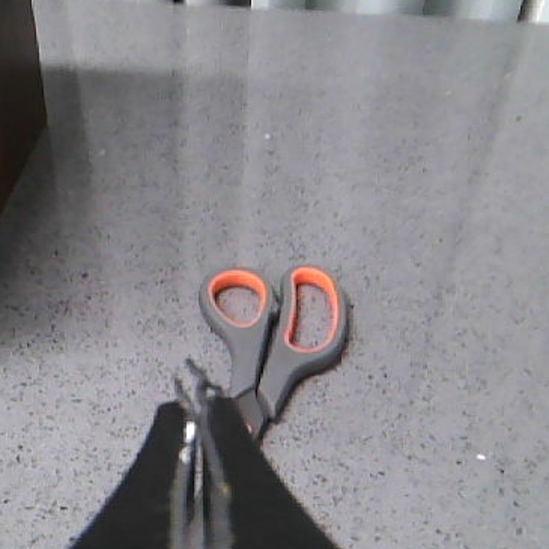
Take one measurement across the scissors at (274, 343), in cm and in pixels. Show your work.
True size ≈ 6.2 cm
Edges: (232, 356), (347, 322)
Apparent size = √((347 - 232)² + (356 - 322)²) = 120 px
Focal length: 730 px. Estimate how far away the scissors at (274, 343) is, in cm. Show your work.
Distance = focal length × true size / apparent size = 730 × 6.2 / 120 = 37.7 cm
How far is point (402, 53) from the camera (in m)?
0.640
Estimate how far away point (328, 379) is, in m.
0.356
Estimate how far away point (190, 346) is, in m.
0.371
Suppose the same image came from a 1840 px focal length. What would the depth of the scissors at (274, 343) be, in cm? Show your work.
Distance = focal length × true size / apparent size = 1840 × 6.2 / 120 = 95.1 cm
